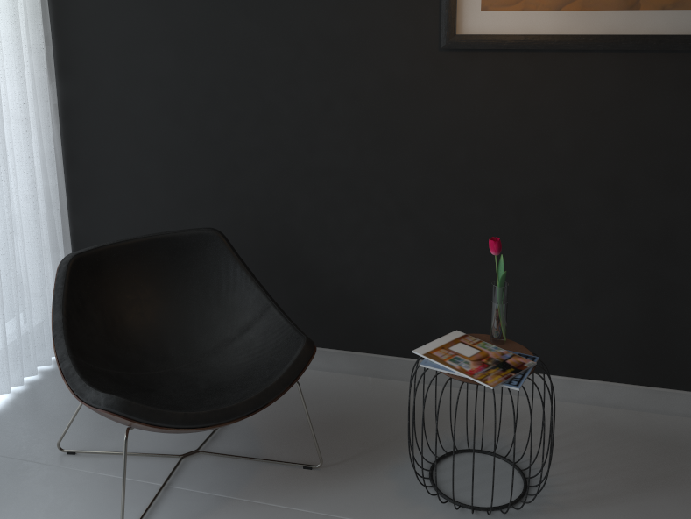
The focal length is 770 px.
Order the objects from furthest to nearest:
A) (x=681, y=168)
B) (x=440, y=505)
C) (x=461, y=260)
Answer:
1. (x=461, y=260)
2. (x=681, y=168)
3. (x=440, y=505)

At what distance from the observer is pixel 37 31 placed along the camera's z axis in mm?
2944

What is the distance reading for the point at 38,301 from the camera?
3.21m

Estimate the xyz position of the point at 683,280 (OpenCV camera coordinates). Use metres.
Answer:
(1.19, 0.07, 2.82)

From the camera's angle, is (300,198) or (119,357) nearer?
(119,357)

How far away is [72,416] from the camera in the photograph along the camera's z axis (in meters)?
2.70

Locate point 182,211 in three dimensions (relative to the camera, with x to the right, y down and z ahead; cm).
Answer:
(-68, -20, 322)

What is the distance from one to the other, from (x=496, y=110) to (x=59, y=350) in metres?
1.69

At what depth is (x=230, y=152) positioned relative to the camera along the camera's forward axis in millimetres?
3069

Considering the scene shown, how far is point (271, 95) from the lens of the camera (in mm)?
2945

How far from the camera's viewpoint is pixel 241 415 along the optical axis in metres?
2.33

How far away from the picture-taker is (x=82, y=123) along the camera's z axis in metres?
3.19

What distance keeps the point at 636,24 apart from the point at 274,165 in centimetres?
141

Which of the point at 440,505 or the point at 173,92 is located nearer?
the point at 440,505

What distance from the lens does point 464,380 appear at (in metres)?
2.34

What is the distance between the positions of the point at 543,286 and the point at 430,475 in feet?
2.69

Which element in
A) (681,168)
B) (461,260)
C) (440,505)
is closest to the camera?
(440,505)

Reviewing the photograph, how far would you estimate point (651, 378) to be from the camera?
2.97 m

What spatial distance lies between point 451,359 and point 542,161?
2.73 feet

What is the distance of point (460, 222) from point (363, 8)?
0.88 m

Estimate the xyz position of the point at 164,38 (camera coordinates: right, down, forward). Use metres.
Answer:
(-0.72, -0.87, 2.97)

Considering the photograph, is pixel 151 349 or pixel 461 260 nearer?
pixel 151 349

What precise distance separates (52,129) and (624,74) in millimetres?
2250
